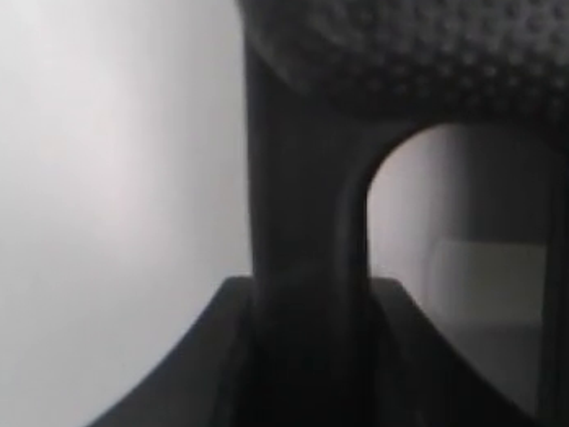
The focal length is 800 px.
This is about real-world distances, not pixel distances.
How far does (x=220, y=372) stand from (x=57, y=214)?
0.191 feet

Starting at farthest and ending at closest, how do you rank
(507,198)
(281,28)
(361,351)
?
(507,198), (361,351), (281,28)

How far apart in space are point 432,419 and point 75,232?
0.251 ft

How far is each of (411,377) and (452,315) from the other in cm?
4.6

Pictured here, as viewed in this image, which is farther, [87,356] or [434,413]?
[87,356]

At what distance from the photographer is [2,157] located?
0.13 meters

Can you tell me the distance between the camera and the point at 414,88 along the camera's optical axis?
0.07 meters

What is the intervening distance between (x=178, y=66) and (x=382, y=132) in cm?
4.7

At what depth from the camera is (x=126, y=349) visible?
140 mm

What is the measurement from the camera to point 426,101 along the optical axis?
0.07 metres

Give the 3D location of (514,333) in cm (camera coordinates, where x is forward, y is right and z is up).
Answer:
(13.1, 3.7, -1.9)

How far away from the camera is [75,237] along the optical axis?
135 millimetres

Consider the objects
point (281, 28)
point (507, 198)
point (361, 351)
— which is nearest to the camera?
point (281, 28)

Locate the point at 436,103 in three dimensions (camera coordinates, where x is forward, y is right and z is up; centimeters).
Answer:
(7.0, 1.3, 1.0)

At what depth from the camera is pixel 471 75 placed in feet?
0.22

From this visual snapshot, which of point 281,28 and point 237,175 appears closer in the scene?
point 281,28

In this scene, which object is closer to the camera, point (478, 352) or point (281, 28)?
point (281, 28)

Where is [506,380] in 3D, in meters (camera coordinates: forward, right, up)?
(0.133, 0.036, -0.027)

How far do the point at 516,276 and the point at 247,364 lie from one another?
55mm

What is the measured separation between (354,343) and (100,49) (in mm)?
62

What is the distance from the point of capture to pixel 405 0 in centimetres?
6.7

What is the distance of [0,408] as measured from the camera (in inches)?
5.77

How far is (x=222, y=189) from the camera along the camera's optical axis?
0.426 feet
